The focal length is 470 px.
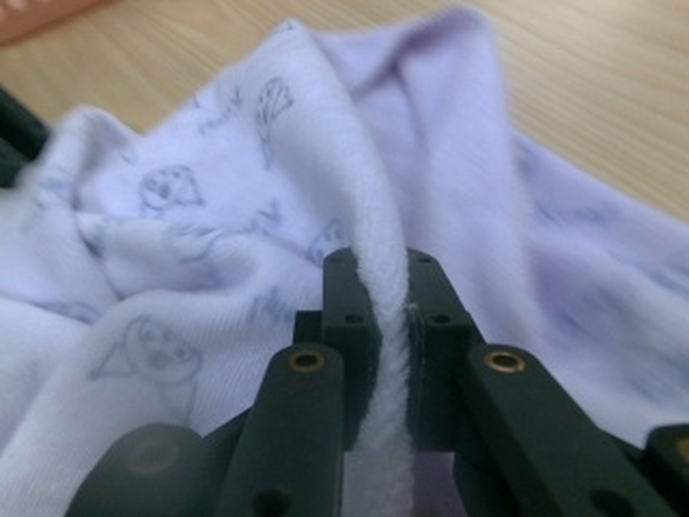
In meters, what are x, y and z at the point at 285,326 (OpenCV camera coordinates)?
(-0.018, 0.020, 0.140)

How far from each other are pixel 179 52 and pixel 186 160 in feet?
0.39

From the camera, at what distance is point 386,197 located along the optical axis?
119mm

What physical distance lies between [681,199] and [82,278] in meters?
0.23

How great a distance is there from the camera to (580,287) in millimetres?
159

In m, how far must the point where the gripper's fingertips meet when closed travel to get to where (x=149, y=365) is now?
0.06

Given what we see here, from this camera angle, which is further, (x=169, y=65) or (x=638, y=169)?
(x=169, y=65)

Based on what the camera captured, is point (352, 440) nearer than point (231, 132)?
Yes

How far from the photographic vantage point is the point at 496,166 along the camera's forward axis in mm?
176

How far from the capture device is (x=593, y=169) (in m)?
0.20

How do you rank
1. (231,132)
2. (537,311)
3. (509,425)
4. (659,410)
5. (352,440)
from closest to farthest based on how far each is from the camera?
1. (509,425)
2. (352,440)
3. (659,410)
4. (537,311)
5. (231,132)

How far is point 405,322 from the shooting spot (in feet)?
0.30

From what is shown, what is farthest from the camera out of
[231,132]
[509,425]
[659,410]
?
[231,132]

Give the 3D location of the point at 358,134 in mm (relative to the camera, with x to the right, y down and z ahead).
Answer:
(4, -36, 137)

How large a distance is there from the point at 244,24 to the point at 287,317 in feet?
0.74

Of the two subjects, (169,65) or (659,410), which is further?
(169,65)

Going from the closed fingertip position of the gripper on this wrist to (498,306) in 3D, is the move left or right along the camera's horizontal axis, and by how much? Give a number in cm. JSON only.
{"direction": "right", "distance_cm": 4.2}

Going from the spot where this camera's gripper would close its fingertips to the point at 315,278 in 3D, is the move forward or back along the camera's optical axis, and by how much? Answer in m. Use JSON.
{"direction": "forward", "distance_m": 0.028}

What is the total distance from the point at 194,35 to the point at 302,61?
160 millimetres

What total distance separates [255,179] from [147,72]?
0.14m

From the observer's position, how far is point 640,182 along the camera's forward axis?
0.19 meters

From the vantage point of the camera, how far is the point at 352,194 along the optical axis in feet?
0.40

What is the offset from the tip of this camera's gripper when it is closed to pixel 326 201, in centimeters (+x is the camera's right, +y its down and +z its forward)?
(-1.2, -2.6, 2.9)

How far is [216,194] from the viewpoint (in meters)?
0.19

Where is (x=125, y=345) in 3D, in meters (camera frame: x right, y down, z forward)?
(-0.059, 0.023, 0.123)

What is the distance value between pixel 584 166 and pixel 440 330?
15.7cm

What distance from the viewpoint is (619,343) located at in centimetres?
14.3
